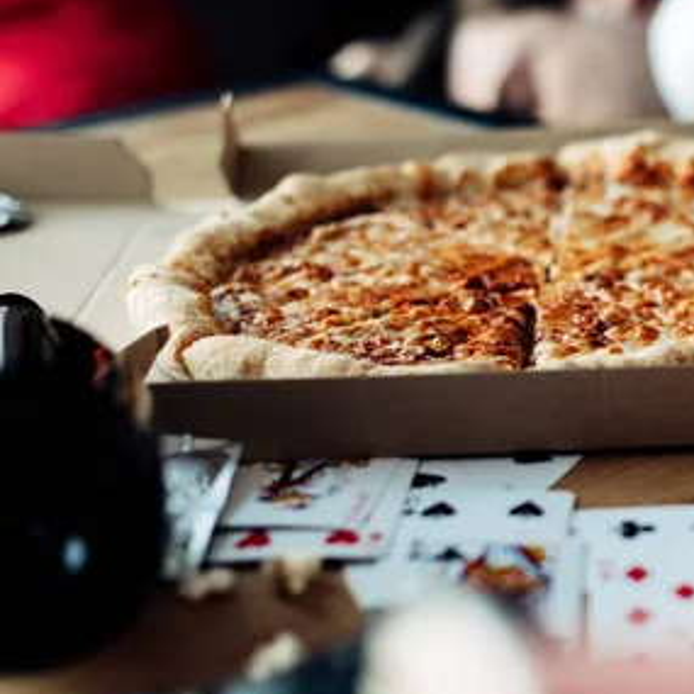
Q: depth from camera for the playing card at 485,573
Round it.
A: roughly 91 cm
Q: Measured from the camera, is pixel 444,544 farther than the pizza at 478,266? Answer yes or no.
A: no
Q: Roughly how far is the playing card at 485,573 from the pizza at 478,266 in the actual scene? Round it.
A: roughly 29 cm
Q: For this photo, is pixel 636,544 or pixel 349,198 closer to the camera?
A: pixel 636,544
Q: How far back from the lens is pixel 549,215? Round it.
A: roughly 126 cm
